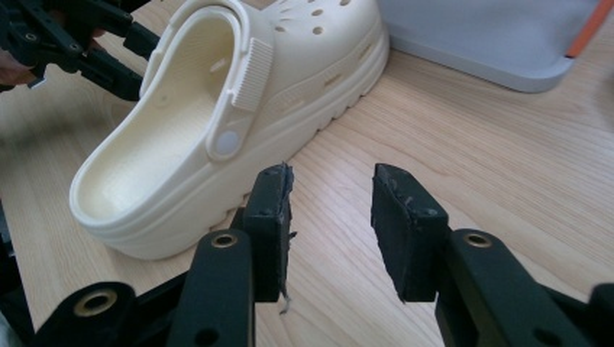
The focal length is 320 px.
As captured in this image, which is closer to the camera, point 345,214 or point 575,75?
point 345,214

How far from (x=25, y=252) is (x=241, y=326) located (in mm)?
284

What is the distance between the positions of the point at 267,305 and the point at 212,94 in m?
0.157

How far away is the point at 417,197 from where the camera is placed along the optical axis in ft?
0.265

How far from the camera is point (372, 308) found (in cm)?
16.7

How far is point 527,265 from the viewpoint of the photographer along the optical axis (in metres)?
0.162

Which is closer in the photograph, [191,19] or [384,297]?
[384,297]

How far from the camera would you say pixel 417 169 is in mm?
207

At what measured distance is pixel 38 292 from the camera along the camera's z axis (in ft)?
0.715

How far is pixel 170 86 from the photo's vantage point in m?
0.218

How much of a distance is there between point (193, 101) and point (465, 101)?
201mm

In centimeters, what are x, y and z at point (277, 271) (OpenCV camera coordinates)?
(-0.7, 2.3, 7.5)

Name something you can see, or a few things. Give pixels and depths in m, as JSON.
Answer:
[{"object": "clog", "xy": [239, 109], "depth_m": 0.175}]

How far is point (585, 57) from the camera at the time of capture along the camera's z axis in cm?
22.8

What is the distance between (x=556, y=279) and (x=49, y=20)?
34.0cm

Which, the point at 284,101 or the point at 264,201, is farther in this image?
the point at 284,101

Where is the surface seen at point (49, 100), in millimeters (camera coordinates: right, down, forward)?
(-292, -83, 356)

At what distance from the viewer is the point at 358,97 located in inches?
9.83
